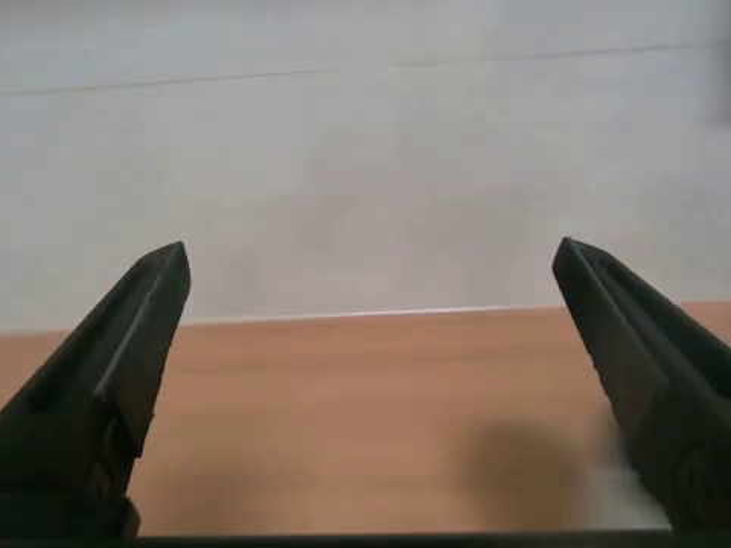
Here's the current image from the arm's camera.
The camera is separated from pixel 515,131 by 76.4 cm.
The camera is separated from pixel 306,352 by 78.1 cm.
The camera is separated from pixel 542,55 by 71.7 cm.
